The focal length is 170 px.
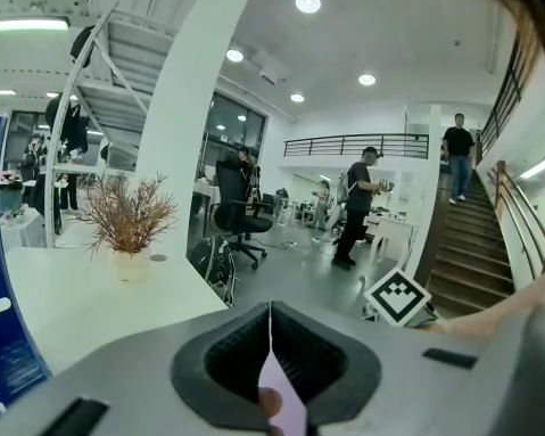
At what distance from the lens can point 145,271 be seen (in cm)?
35.7

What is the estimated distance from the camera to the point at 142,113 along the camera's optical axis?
2.864 feet

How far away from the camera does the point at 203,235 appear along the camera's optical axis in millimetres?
2308

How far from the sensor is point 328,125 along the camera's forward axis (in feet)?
20.687

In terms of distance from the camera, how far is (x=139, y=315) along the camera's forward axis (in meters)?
0.252

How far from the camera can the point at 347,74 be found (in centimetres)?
446.2

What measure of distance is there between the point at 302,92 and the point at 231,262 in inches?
289.11

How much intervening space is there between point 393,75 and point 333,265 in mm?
6138

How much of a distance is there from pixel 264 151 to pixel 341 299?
671.7cm

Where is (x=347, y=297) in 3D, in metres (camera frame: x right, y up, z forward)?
(0.700, -0.741, 1.447)

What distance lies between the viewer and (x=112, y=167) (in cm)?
102.3

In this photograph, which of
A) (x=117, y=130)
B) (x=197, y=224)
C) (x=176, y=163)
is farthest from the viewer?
(x=197, y=224)

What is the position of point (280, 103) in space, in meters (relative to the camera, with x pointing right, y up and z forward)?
(0.369, 5.000, 6.631)

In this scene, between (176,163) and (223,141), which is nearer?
(176,163)

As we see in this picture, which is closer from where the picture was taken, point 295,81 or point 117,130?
point 117,130

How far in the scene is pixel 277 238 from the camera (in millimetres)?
3177

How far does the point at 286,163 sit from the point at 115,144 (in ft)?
22.615
